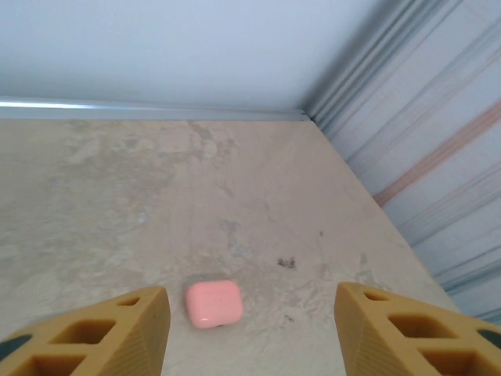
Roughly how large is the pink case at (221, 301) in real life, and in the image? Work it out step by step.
True size ≈ 5.8 cm
Edges: (187, 308), (241, 298)
Size in pixels = sqrt((241 - 187)^2 + (308 - 298)^2) = 55 px
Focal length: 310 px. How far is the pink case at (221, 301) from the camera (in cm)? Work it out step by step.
Distance from the camera = focal length * true size / size in pixels = 310 * 5.8 / 55 = 32.7 cm
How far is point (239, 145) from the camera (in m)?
0.53
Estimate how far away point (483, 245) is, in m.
0.58
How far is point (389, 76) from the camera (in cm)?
66.3
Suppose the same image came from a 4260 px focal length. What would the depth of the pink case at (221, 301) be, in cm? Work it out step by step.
Distance from the camera = focal length * true size / size in pixels = 4260 * 5.8 / 55 = 449.2 cm
